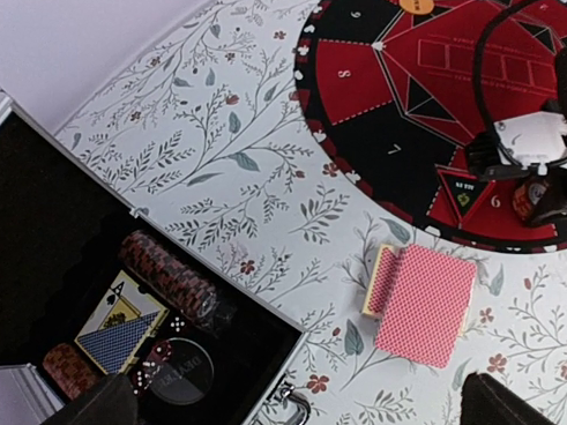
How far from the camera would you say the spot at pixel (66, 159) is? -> Approx. 247 millimeters
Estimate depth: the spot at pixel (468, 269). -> Approx. 302 millimeters
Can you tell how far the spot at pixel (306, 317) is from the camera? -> Approx. 345 millimeters
